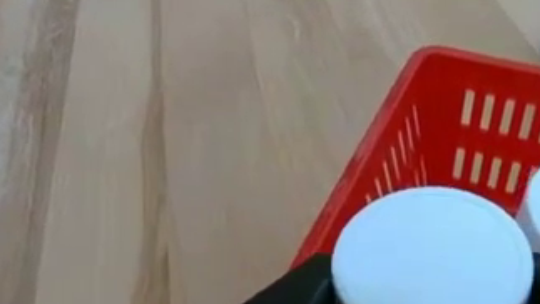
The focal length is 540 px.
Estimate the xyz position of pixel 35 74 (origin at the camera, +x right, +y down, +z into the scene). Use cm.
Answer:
(-11.9, -4.0, 31.2)

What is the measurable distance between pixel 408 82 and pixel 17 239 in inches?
6.48

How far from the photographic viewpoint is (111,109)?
0.281 meters

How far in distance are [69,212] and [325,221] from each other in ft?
0.442

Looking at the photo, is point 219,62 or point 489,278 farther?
point 219,62

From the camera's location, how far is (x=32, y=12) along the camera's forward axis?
0.358m

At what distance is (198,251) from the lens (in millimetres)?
211

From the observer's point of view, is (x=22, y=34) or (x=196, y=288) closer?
(x=196, y=288)

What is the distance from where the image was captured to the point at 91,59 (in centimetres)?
31.4

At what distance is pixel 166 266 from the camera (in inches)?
8.23

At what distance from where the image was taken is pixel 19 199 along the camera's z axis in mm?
248

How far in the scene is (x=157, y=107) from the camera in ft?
0.906

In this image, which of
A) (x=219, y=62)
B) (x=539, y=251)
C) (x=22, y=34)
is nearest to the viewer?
(x=539, y=251)

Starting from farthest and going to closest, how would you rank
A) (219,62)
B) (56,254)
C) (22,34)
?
(22,34) → (219,62) → (56,254)

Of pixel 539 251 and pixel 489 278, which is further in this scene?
pixel 539 251

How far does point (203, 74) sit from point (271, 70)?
0.035 metres

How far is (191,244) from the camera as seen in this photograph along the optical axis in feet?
0.702

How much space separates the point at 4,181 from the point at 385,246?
20.9cm

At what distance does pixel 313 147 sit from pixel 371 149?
85 mm

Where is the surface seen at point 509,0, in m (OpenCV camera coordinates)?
(0.137, -0.088, 0.295)

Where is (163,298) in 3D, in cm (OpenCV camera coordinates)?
(-3.7, 5.2, 19.9)

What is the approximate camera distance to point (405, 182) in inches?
7.06

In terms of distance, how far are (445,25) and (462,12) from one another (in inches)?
0.65
